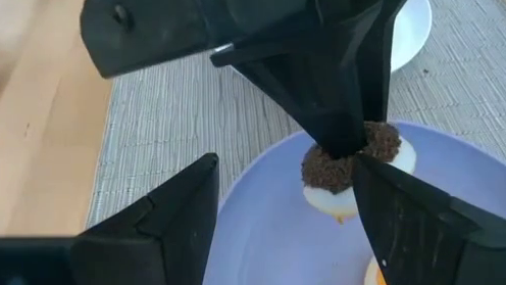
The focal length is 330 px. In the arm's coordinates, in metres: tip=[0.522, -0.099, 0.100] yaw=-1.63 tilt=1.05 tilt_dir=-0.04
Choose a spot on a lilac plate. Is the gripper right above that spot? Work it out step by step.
Lilac plate: pixel (287, 256)
Where the gripper would land: (281, 175)
Error right in the image ≈ 0.007 m
Error up in the image ≈ 0.004 m
Image right, in the arm's axes = (cos(yaw), sin(yaw)) = (cos(-1.63), sin(-1.63)) = (-0.059, -0.998)
Image up, in the arm's axes = (-sin(yaw), cos(yaw)) = (0.998, -0.059)
Move = error right × image right + error up × image up = 0.007 × (-0.059, -0.998) + 0.004 × (0.998, -0.059) = (0.004, -0.007) m
New position = tip + move = (0.522, -0.099) + (0.004, -0.007) = (0.526, -0.106) m
Distance to move = √(0.004² + (-0.007)²) = 0.008 m
Lined up (within 0.02 m)? 0.008 < 0.02, so yes
